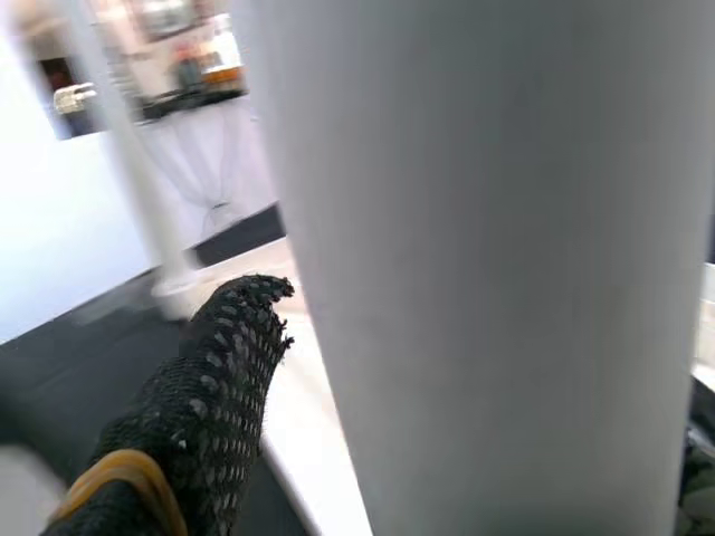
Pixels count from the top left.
Between the point at 543,288 and the point at 296,495, the one that comes first in depth is the point at 543,288.
The real-world distance between the point at 209,379 and the point at 113,101 is approximately 43.8 cm.
Comparing the point at 113,101 with the point at 590,359, the nearer to the camera is the point at 590,359.
In the comparison between the point at 423,122 and the point at 230,466, the closer to the camera is the point at 423,122.
Relative to the camera, the point at 209,379 sits at a depth of 6.4 cm.
Between the point at 590,359 and the point at 296,495, the distance is 21.2 cm.
